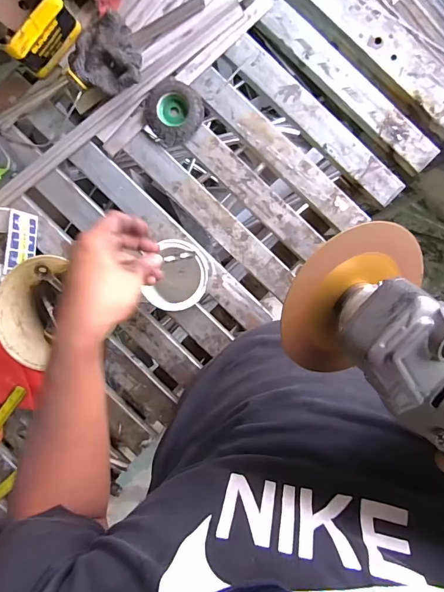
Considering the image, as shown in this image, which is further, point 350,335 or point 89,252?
point 89,252

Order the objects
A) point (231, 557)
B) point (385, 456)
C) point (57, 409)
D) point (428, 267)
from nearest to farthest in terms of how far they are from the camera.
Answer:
point (231, 557) < point (385, 456) < point (57, 409) < point (428, 267)

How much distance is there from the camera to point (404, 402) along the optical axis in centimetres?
20.5

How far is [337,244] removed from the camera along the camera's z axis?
0.686 feet

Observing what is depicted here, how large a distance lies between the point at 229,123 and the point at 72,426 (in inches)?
20.19

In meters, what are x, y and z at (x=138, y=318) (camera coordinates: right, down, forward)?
(-0.146, 0.040, 0.680)

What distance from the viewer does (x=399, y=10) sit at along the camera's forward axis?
113.3cm

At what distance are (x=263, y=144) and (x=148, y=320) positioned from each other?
357mm

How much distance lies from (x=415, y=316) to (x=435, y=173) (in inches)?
51.38

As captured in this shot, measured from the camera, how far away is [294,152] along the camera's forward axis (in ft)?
2.08

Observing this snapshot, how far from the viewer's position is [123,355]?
0.69 m

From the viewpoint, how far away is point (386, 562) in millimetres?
230

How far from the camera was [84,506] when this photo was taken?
409 mm

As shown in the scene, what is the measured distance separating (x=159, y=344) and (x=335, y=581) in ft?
1.65

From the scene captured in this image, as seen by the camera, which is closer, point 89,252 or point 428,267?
point 89,252

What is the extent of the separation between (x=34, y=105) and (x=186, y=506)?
2.235ft

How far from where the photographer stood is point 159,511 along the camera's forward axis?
0.897 feet

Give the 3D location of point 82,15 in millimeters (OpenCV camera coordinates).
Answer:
(-232, -467, 650)

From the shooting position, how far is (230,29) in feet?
2.06

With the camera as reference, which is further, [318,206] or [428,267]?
[428,267]

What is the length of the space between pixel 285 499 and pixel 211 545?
0.06 meters

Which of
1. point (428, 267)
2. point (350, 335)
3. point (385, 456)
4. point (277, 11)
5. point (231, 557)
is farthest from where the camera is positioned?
point (428, 267)

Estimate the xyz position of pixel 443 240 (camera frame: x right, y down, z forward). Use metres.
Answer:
(0.830, -0.208, 1.420)
